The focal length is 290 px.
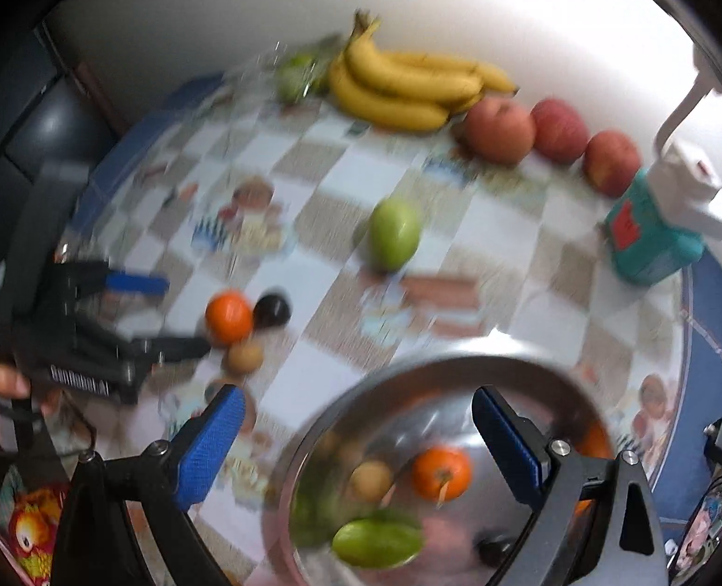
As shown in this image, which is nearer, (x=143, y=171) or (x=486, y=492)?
(x=486, y=492)

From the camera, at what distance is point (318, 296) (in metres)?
0.219

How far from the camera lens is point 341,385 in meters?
0.192

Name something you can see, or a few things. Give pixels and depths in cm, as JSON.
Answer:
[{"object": "green fruit", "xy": [377, 542], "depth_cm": 12.2}, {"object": "steel bowl", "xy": [452, 365], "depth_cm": 16.2}]

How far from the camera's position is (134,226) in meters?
0.294

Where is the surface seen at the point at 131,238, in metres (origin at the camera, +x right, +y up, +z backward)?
(-0.304, 0.078, -0.286)

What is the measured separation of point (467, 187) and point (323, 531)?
304 mm

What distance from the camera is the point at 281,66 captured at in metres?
0.358

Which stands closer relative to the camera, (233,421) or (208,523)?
(233,421)

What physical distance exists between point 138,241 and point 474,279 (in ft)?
1.243

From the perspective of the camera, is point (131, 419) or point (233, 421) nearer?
point (233, 421)

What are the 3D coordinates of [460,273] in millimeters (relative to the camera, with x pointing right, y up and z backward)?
(76, 15, -211)

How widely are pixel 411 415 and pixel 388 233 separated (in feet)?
0.406

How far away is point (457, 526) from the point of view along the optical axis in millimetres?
142

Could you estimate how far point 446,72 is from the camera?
23.3 centimetres

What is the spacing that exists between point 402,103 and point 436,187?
0.108 meters

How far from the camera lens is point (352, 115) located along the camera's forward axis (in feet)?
0.971

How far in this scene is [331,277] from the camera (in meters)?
0.224
